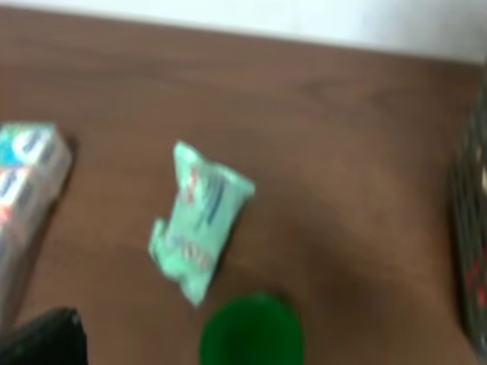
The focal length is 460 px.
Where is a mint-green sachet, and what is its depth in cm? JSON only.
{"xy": [188, 240], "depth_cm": 37.1}
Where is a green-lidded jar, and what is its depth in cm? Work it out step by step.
Position in the image: (253, 343)
Endpoints: (199, 359), (303, 359)
Size in the image = 303 − 199 = 104 px
True size ≈ 6.3 cm
Depth = focal length × true size / size in the image = 460 × 6.3 / 104 = 27.9 cm
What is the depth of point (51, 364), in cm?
8.5
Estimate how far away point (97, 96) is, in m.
0.533
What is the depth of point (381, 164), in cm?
49.2
